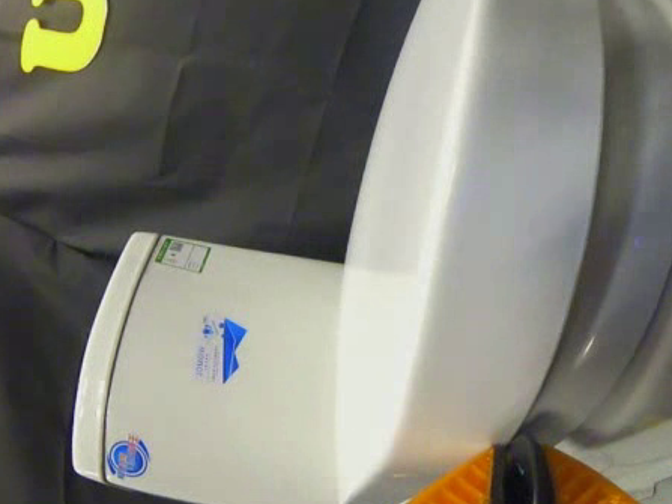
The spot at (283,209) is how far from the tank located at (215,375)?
around 2.8 feet
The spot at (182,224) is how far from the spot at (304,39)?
around 2.2 feet
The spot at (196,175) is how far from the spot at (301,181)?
around 1.0 feet
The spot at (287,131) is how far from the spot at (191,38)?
around 1.2 feet
